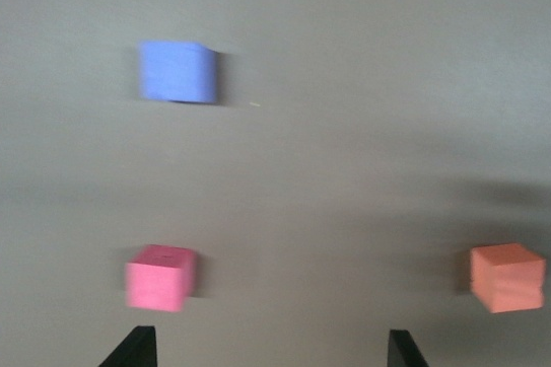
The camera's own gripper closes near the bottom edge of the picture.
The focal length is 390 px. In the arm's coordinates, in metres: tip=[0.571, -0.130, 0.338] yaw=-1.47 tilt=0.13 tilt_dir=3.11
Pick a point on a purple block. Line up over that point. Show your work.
Purple block: pixel (178, 71)
Spot straight below the gripper: (293, 193)
Offset right in the picture ≈ -0.115 m
Offset up in the picture ≈ 0.144 m
Picture right, in the arm's axes = (cos(yaw), sin(yaw)) = (cos(-1.47), sin(-1.47)) = (0.101, -0.995)
Picture up, in the arm's axes = (-sin(yaw), cos(yaw)) = (0.995, 0.101)
Move = offset right · picture right + offset up · picture up = -0.115 · (0.101, -0.995) + 0.144 · (0.995, 0.101) = (0.132, 0.129) m
Target = tip + move = (0.571, -0.130) + (0.132, 0.129) = (0.703, -0.001) m
Length of the move = √(0.132² + 0.129²) = 0.185 m
Lined up before the move (within 0.02 m)? 0.185 ≥ 0.02, so no
